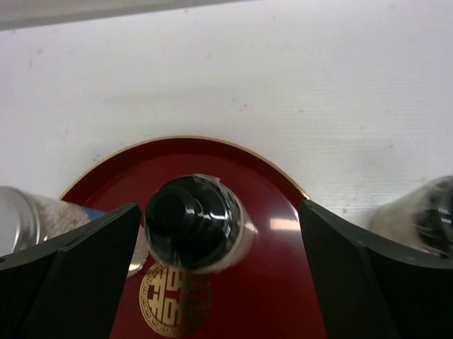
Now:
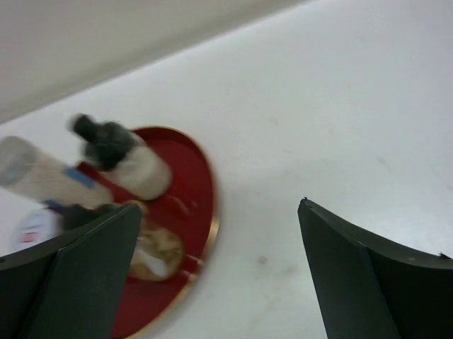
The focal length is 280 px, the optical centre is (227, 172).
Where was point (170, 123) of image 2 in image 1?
[217, 120]
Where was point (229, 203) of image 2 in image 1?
hidden
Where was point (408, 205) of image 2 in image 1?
out of view
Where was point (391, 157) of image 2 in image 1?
out of view
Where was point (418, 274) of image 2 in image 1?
on the gripper
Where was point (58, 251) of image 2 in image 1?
on the gripper
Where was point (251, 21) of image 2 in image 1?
out of view
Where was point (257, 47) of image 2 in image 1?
[365, 17]
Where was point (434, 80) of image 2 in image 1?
out of view
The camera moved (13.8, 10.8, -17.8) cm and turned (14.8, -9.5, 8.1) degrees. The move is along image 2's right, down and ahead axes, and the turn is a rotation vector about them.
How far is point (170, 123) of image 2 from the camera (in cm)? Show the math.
Same point in image 1: (217, 120)
Lens distortion: small
Corrected for the turn = (217, 120) rotated by (-14.8, 9.5, -8.1) degrees = (261, 191)
Disparity in x = 261 − 170 = 91 px
Pixels from centre = 261 − 227 = 34 px
Depth = (focal length × move right − pixels from centre × move ahead) ÷ disparity = (280 × 13.8 − 34 × (-17.8)) ÷ 91 = (3864 − (-605.2)) ÷ 91 = 4469.2 ÷ 91 = 49.1 cm
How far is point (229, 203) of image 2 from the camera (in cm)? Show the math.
Same point in image 1: hidden, so can't triangulate
Depth by eye ≈ 36.5 cm
